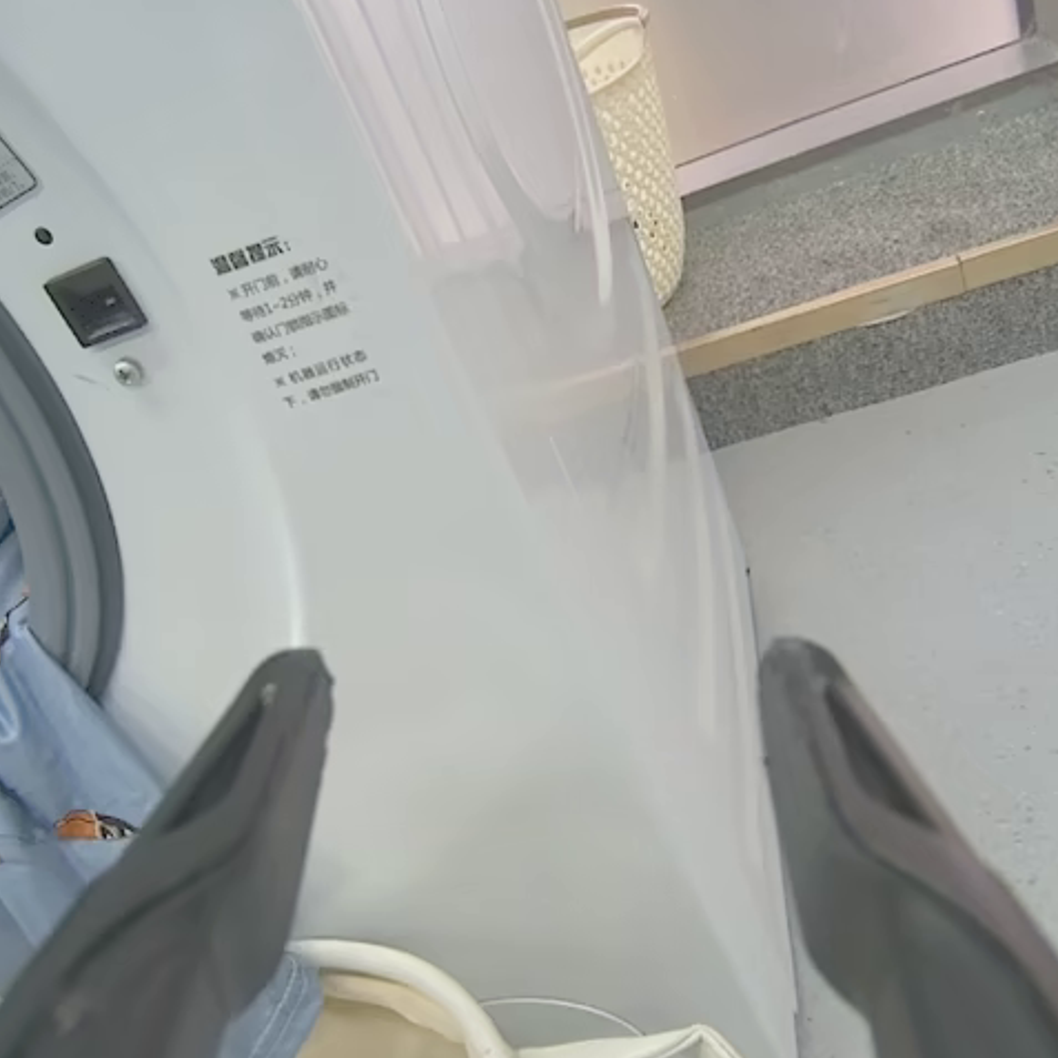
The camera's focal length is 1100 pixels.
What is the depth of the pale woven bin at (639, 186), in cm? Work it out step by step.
Actual size ≈ 25.8 cm
Edges: (603, 9), (663, 300)
Size in pixels = √((663 − 603)² + (300 − 9)²) = 297 px
Distance from the camera = focal length × actual size ÷ size in pixels = 1100 × 25.8 ÷ 297 = 95.6 cm
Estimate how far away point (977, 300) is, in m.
0.95
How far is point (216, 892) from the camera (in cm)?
8.0
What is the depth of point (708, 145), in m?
1.20
